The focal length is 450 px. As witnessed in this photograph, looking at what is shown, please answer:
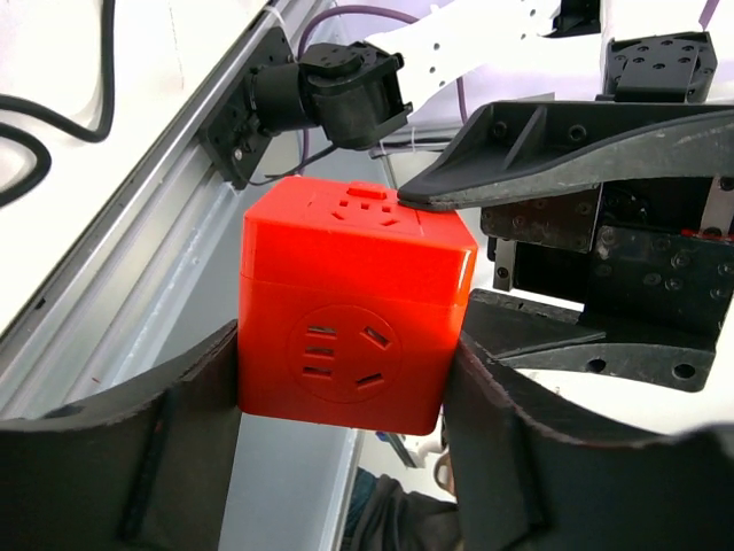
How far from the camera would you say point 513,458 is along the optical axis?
74 millimetres

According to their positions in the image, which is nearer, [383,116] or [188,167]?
[188,167]

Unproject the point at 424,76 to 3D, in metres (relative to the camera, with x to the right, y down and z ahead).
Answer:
(0.054, -0.181, 0.401)

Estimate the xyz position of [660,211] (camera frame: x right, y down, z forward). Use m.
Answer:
(0.121, -0.027, 0.183)

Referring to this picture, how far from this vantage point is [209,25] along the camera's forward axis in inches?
15.64

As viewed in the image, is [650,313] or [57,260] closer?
[650,313]

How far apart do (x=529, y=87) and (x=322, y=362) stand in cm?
68.1

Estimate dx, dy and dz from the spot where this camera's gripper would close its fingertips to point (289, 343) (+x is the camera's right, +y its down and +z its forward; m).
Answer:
(-0.014, 0.000, -0.028)

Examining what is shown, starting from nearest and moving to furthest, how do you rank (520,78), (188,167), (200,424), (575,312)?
(200,424) < (575,312) < (188,167) < (520,78)

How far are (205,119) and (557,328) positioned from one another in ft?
1.104

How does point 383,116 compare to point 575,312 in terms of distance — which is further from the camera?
point 383,116

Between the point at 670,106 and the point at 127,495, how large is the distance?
0.620ft

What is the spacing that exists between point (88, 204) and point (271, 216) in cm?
23.8

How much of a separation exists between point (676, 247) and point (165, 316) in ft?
1.087

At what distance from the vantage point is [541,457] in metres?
0.063

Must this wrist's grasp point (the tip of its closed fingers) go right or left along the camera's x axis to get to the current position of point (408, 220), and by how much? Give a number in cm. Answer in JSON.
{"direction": "right", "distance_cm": 1.8}

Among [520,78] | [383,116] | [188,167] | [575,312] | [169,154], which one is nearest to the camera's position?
[575,312]

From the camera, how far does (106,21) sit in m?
0.295

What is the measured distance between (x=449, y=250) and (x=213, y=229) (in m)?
0.335

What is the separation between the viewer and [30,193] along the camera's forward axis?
0.255 m

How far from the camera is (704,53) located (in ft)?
0.883

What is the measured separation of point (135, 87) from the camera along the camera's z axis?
323 mm

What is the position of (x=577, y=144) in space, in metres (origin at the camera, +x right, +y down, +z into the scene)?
(0.082, -0.052, 0.172)

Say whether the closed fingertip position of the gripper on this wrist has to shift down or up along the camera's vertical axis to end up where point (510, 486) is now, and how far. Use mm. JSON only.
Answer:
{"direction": "down", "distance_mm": 17}

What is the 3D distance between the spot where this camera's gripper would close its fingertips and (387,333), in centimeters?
3.4

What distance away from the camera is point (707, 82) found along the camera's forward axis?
0.263 m

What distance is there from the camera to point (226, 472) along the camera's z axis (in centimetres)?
11.7
